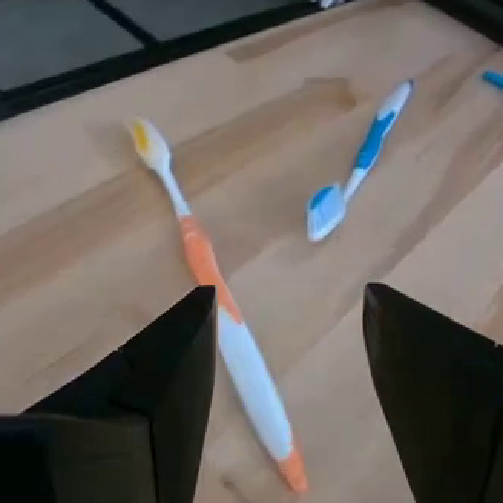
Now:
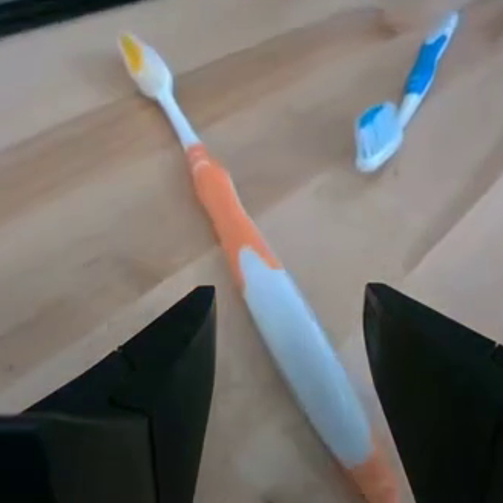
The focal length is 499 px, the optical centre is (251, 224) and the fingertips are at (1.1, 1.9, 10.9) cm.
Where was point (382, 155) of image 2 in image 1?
[327, 228]
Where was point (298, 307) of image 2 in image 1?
[253, 352]
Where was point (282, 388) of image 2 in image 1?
[238, 410]
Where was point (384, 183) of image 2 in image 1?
[327, 248]
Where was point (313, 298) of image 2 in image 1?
[264, 345]
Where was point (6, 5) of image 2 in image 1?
[41, 81]
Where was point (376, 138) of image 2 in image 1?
[322, 217]
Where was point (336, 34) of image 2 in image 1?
[305, 105]
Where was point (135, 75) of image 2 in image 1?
[141, 153]
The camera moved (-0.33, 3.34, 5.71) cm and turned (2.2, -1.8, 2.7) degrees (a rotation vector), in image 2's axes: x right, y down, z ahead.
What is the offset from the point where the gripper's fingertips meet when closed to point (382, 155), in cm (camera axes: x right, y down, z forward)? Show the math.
In image 1: (327, 228)
Lens distortion: small
Without the rotation = (327, 228) rotated by (-2.2, 1.8, -2.7) degrees = (344, 243)
Disparity in y = 243 - 155 = 88 px
Pixels from centre = 243 - 224 = 19 px
Depth = (focal length * move down - pixels from centre * move ahead) / disparity = (499 * 3.34 - 19 * 5.71) / 88 = (1666.66 - 108.49) / 88 = 1558.17 / 88 = 17.7 cm
Right of the camera = (x - centre x) * depth / focal length = (382 - 251) * 17.7 / 499 = 4.6 cm
Down from the camera = (y - centre y) * depth / focal length = (155 - 224) * 17.7 / 499 = -2.4 cm
From the fingertips = (right, down, depth) - fingertips = (4.6, -2.4, 17.7) - (1.1, 1.9, 10.9) = (3.5, -4.3, 6.8) cm
Between the fingers? no
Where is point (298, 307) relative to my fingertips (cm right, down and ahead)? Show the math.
In image 1: (253, 352)
Lens distortion: small
Without the rotation = (253, 352) rotated by (-2.2, 1.8, -2.7) degrees = (275, 372)
Disparity in y = 372 - 307 = 65 px
Pixels from centre = 372 - 224 = 148 px
Depth = (focal length * move down - pixels from centre * move ahead) / disparity = (499 * 3.34 - 148 * 5.71) / 65 = (1666.66 - 845.08) / 65 = 821.58 / 65 = 12.6 cm
Right of the camera = (x - centre x) * depth / focal length = (298 - 251) * 12.6 / 499 = 1.2 cm
Down from the camera = (y - centre y) * depth / focal length = (307 - 224) * 12.6 / 499 = 2.1 cm
From the fingertips = (right, down, depth) - fingertips = (1.2, 2.1, 12.6) - (1.1, 1.9, 10.9) = (0.1, 0.2, 1.7) cm
Between the fingers? no
